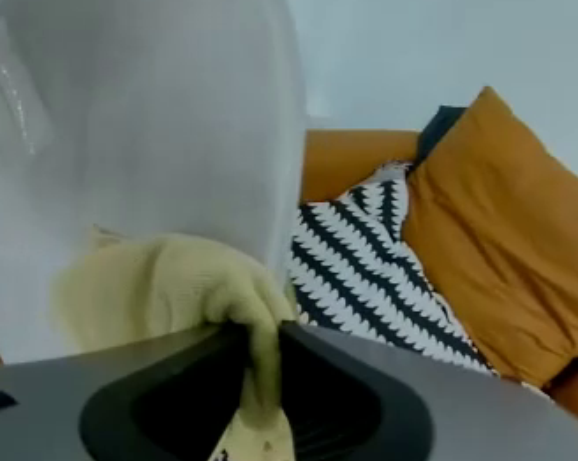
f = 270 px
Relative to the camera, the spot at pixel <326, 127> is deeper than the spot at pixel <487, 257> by 57.4 cm.
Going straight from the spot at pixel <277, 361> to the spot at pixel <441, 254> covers 47.5 cm.
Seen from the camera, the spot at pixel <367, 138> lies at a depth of 54.6 cm.
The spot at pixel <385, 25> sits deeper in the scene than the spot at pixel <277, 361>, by 57.7 cm.
